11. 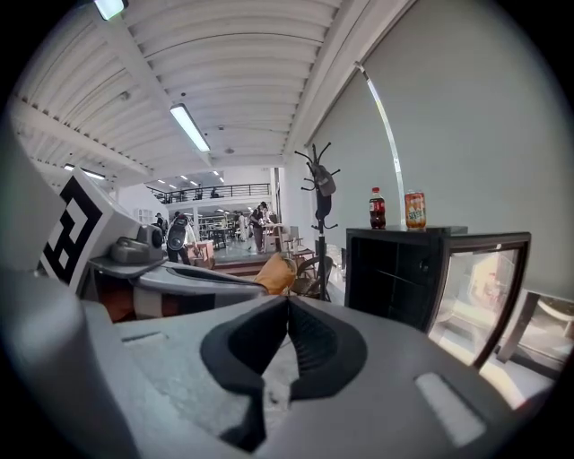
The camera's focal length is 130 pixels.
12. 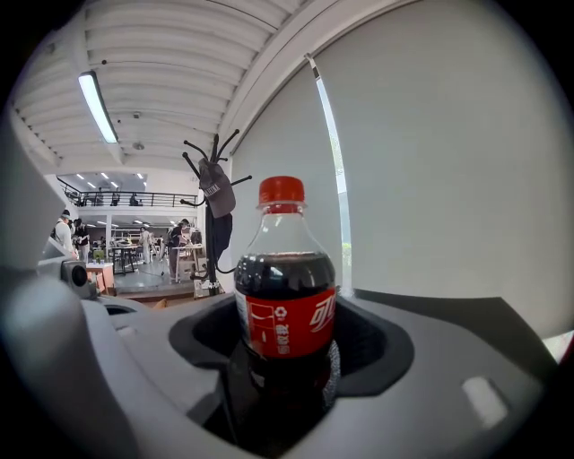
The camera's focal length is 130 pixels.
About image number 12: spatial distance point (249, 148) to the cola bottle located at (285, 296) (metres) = 1.7
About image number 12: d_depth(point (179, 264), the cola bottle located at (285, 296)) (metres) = 2.4
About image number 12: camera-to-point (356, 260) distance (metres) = 0.5
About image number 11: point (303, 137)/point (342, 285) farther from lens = point (303, 137)
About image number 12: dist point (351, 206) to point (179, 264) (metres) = 3.4
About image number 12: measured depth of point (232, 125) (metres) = 1.5
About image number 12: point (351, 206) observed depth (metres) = 0.5
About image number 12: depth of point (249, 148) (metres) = 1.4
